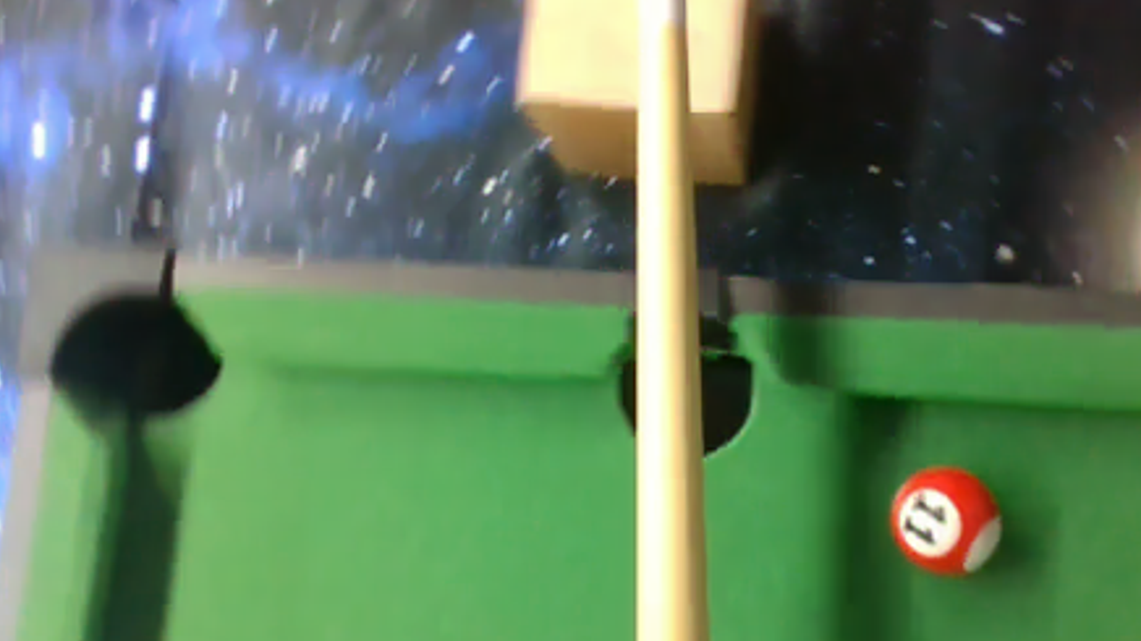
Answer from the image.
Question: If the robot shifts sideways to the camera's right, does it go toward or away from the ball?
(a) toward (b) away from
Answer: (a)

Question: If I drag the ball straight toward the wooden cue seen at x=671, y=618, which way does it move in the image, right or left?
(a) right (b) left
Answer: (b)

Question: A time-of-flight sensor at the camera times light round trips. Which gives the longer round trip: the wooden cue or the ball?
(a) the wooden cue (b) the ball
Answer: (b)

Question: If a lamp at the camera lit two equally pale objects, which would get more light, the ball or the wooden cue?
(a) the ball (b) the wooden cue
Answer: (b)

